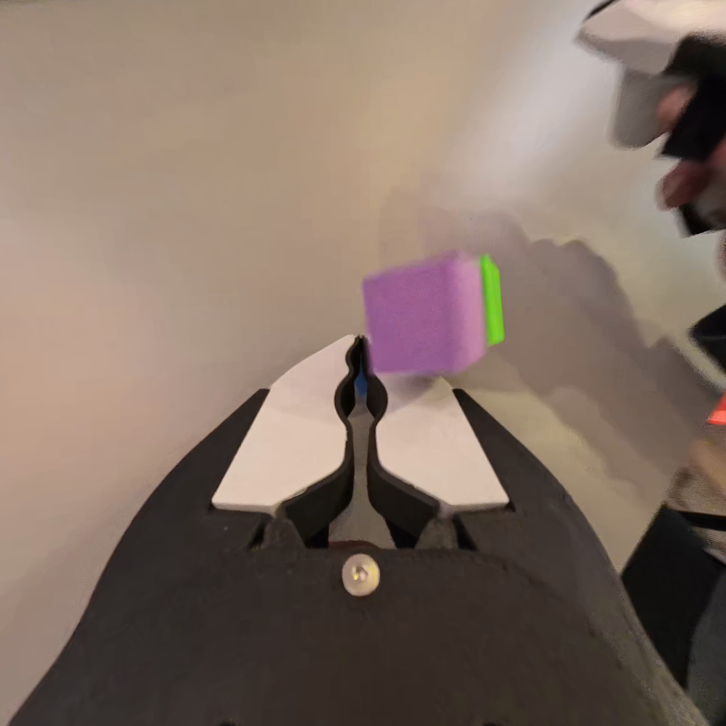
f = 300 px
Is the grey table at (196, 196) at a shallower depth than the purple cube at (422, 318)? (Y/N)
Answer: N
